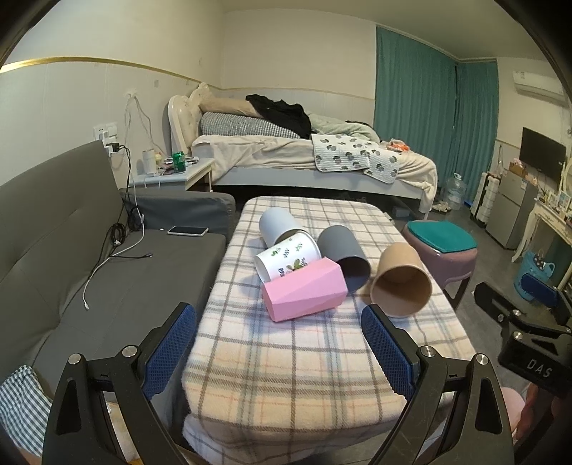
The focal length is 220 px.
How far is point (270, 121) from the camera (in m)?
1.509
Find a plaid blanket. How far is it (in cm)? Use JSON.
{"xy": [286, 391], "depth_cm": 18.9}
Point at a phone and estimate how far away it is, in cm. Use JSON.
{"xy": [177, 230], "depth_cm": 83.7}
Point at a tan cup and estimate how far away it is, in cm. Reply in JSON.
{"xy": [402, 288], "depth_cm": 30.7}
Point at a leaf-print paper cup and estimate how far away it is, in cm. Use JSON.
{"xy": [296, 250], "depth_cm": 30.3}
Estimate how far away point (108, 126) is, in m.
0.697
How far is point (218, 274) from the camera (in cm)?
34.3
